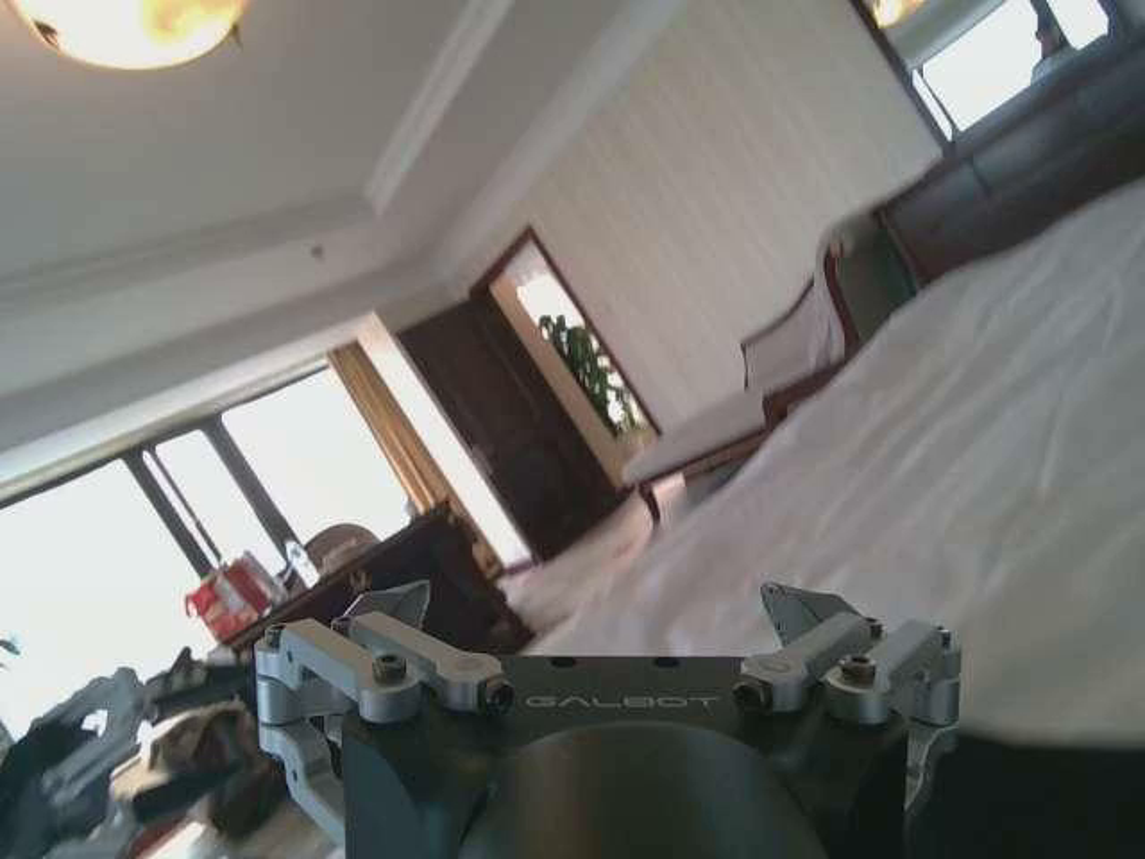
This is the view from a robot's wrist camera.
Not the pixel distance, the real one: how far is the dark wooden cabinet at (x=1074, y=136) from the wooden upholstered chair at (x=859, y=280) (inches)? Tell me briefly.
~33.3 in

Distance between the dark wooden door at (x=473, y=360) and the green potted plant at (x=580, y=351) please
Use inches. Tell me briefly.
I'd say 31.5 in.

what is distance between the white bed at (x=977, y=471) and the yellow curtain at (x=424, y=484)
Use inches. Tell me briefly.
It's about 188.2 in.

